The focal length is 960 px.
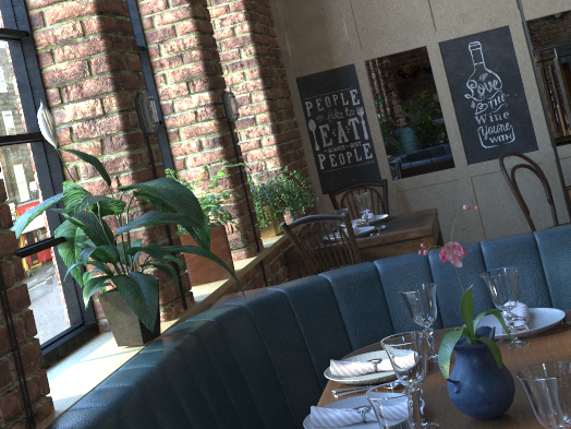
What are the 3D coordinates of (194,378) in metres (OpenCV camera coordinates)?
(-0.25, 0.45, 2.68)

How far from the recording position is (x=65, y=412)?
2209 mm

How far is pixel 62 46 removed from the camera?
10.0 ft

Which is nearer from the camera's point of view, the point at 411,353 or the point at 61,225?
the point at 411,353

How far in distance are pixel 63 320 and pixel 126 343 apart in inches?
12.9

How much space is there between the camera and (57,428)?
6.73ft

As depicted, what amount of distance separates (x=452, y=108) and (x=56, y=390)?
4.08 m

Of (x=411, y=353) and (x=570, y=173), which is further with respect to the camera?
(x=570, y=173)

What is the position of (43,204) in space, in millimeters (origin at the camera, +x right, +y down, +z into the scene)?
(-688, -25, 2684)

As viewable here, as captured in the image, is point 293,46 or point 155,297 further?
point 293,46

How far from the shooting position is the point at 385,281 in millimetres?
3336

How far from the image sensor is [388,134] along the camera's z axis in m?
6.13

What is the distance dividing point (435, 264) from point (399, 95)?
292cm

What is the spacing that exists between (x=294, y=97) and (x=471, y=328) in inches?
166

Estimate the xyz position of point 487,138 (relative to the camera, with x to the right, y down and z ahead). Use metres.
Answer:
(1.21, -0.47, 6.03)

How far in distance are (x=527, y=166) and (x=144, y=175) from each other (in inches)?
129

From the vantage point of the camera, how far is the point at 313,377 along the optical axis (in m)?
3.20

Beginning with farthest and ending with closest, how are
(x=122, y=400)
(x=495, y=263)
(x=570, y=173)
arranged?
(x=570, y=173)
(x=495, y=263)
(x=122, y=400)

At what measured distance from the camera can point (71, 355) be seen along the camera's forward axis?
2876 millimetres

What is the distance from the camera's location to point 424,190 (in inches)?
242

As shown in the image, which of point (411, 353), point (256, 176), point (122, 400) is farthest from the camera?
point (256, 176)

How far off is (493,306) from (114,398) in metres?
1.48

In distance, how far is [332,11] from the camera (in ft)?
20.0
